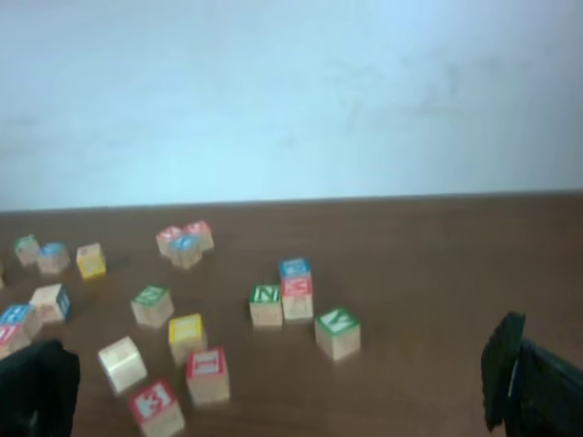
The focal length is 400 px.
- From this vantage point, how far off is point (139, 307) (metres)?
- 0.409 metres or so.
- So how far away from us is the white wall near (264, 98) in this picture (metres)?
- The white wall near (264, 98) sits about 0.587 metres away.
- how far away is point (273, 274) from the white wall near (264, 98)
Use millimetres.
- Estimated: 269 millimetres.
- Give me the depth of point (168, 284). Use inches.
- It's 19.1 inches away.
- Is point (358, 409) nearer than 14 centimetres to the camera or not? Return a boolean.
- false
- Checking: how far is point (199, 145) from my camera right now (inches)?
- It's roughly 24.9 inches from the lens.
